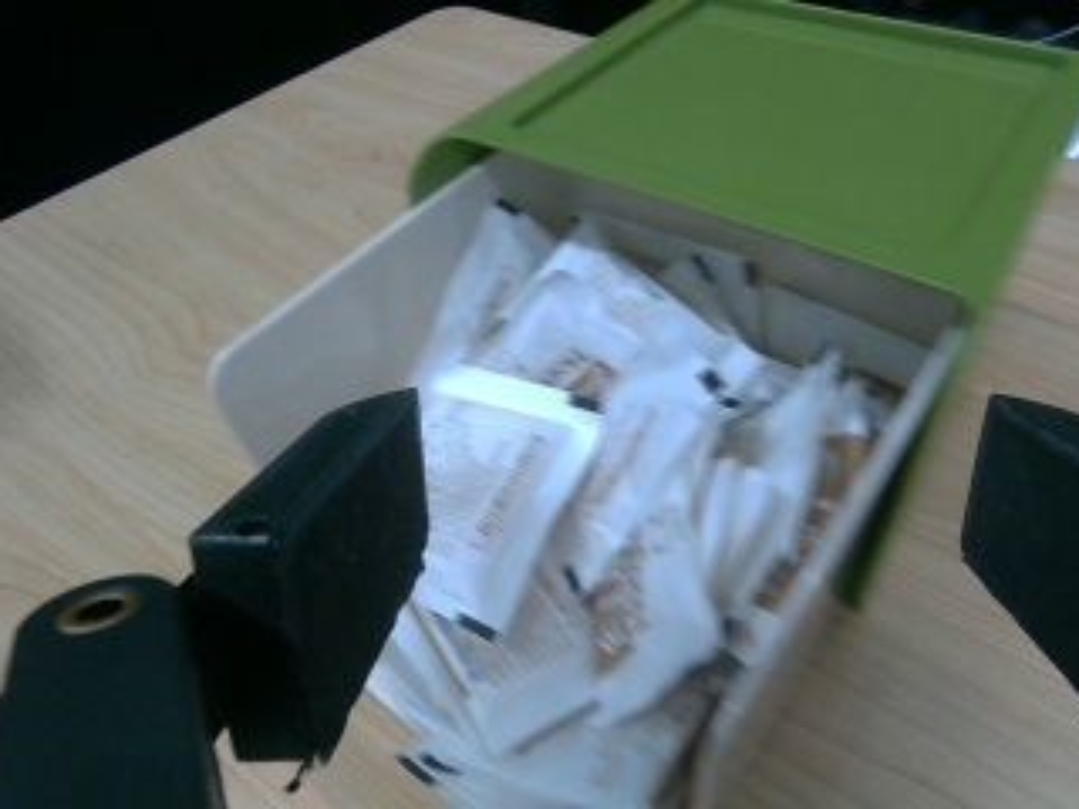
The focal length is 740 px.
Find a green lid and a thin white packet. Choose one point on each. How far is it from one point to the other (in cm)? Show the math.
Green lid: at (854, 129), depth ≈ 19.3 cm
Thin white packet: at (507, 429), depth ≈ 19.1 cm
Difference in the image plane ≈ 12.1 cm
Depth difference = 19.3 − 19.1 = 0.2 cm
Straight-line distance = √(difference in the image plane² + depth difference²) = √(12.1² + 0.2²) = 12.1 cm
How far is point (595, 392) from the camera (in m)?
0.207
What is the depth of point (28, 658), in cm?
5.5
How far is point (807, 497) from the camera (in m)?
0.151
